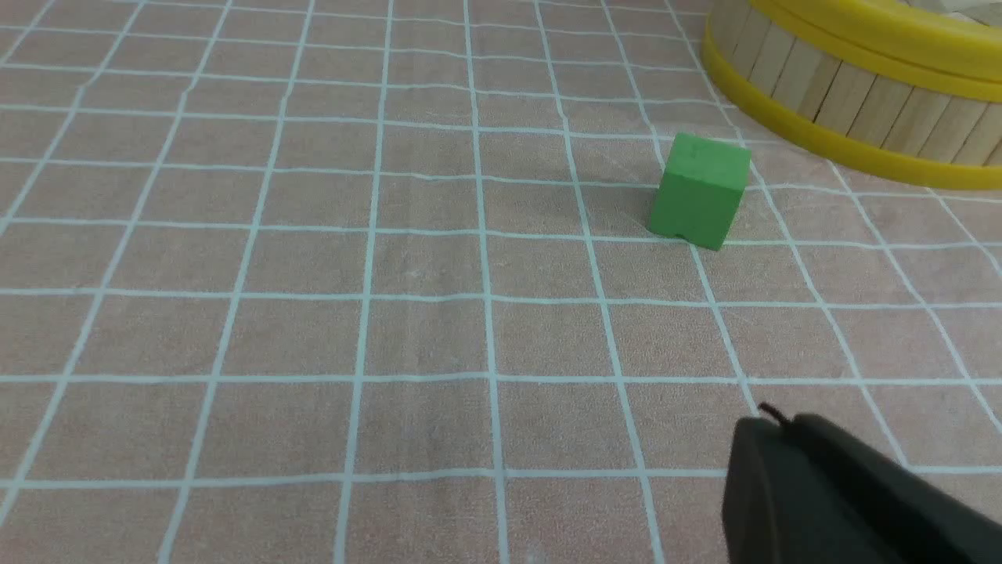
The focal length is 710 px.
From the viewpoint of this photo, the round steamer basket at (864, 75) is 34.8 cm away.
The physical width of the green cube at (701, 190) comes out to 3.3 cm.
